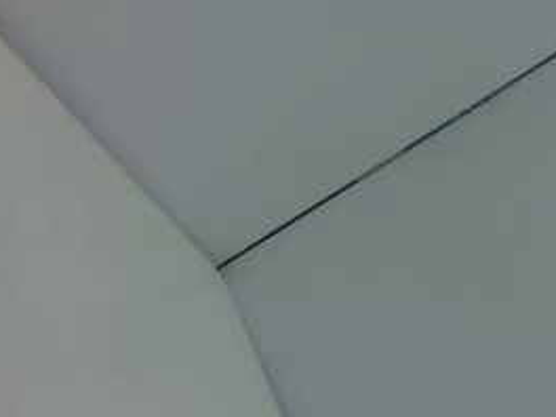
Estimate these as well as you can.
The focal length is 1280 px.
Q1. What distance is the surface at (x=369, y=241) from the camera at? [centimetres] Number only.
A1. 115.6

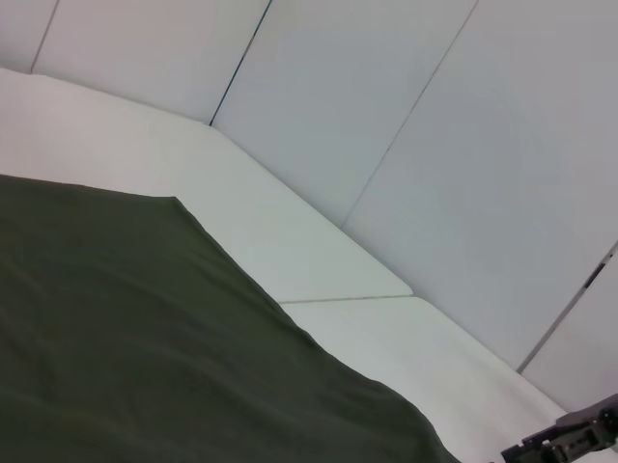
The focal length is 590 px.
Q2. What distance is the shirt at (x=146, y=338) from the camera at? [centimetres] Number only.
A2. 46.7

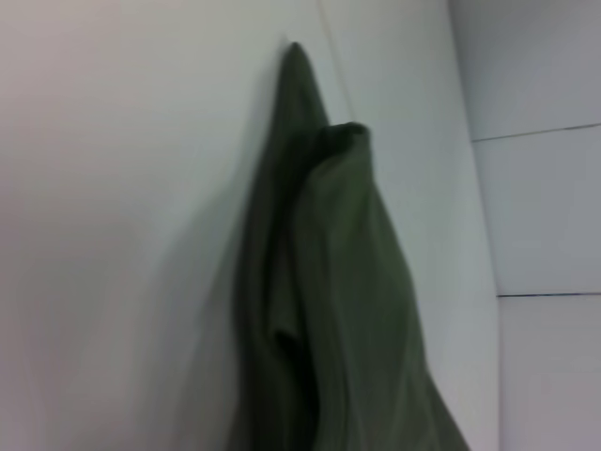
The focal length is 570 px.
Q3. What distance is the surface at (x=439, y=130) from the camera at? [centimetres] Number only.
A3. 67.9

